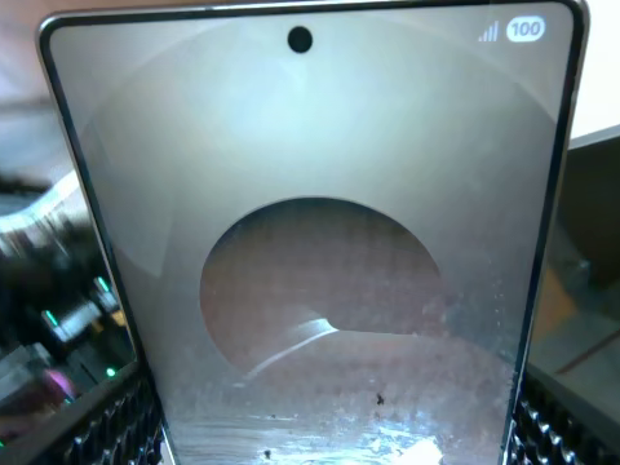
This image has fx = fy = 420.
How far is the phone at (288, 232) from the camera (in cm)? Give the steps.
Physical span ≈ 8.0 cm
Edge pixels: (98, 234), (546, 231)
Apparent span = sqrt((546 - 98)^2 + (234 - 231)^2) = 448 px
Distance = focal length * physical span / apparent span = 420 * 8.0 / 448 = 7.5 cm
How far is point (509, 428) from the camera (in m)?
0.089
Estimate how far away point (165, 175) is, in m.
0.072
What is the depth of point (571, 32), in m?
0.060
